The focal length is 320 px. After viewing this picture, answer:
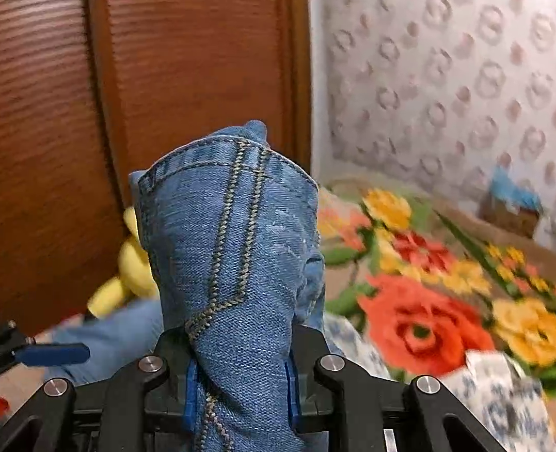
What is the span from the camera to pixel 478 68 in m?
1.420

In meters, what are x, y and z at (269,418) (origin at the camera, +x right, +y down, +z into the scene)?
(-0.001, 0.055, 0.085)

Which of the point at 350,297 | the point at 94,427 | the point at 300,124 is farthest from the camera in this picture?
the point at 300,124

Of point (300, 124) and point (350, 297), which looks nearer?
point (350, 297)

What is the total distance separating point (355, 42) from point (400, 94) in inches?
16.91

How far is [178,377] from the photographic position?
8.7 cm

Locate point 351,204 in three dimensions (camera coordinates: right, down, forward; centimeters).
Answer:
(27.7, -8.1, 122.6)

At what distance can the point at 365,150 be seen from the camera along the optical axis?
82.56 inches

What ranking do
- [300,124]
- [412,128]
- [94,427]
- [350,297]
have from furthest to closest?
[412,128] > [300,124] > [350,297] > [94,427]

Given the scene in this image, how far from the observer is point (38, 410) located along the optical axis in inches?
2.52

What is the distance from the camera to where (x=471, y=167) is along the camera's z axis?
5.474 feet

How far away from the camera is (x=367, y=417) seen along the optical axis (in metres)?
0.076

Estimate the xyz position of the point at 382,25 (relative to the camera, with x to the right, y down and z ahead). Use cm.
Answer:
(66.1, -118.6, 165.1)

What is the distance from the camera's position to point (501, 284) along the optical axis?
0.834 metres

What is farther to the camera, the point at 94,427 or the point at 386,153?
the point at 386,153

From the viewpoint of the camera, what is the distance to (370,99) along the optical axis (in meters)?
1.933

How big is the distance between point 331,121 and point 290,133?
3.544 feet

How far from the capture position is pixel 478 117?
60.43 inches

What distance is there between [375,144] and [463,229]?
3.523 feet

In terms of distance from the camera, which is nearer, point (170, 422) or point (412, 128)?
point (170, 422)

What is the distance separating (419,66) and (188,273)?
1.994 metres

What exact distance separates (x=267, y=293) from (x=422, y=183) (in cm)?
204.8

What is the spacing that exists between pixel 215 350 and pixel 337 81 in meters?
2.207
